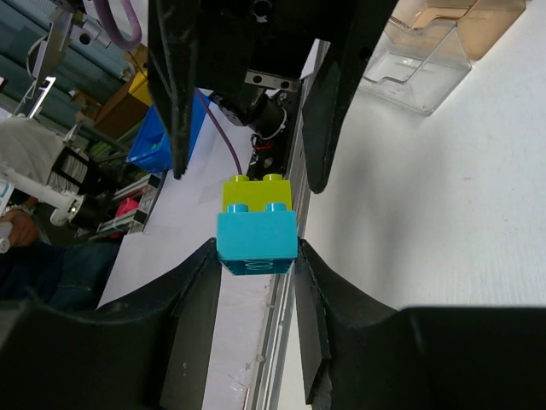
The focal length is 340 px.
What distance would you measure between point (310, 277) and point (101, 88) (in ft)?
18.83

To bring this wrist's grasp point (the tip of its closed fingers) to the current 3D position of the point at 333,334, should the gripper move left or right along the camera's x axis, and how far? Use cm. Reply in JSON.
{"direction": "right", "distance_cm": 1.7}

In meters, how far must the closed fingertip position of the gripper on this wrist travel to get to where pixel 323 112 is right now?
0.09

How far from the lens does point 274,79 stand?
0.23m

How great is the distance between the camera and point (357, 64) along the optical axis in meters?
0.18

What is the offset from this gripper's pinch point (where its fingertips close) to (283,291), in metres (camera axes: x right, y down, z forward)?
(0.020, 0.090, 0.286)

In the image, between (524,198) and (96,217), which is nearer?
(524,198)

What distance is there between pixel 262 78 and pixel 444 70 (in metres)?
0.25

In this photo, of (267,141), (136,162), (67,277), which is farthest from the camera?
(67,277)

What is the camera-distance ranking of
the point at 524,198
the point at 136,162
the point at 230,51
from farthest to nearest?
the point at 136,162 > the point at 524,198 > the point at 230,51

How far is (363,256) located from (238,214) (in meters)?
0.27

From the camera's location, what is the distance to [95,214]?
1048 millimetres

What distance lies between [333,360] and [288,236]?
7.2 centimetres

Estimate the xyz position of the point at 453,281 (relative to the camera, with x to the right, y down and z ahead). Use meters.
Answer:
(0.162, 0.064, 0.298)

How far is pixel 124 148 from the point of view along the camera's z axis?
3.20 metres

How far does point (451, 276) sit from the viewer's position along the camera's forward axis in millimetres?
301

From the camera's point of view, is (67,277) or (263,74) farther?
(67,277)

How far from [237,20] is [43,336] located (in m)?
0.19

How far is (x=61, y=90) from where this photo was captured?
15.970 ft

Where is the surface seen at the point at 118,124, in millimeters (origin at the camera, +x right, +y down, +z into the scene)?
(-2104, -1162, 4502)

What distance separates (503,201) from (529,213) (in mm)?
23

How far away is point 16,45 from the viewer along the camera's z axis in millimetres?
4028

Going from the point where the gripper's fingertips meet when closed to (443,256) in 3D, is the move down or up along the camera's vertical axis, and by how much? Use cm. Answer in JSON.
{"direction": "down", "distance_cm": 2.7}

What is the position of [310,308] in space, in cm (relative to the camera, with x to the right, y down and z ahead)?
(1.0, 2.7, 9.1)

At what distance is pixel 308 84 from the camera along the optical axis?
614 millimetres

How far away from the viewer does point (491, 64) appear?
14.49 inches

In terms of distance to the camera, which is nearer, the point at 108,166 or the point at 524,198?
the point at 524,198
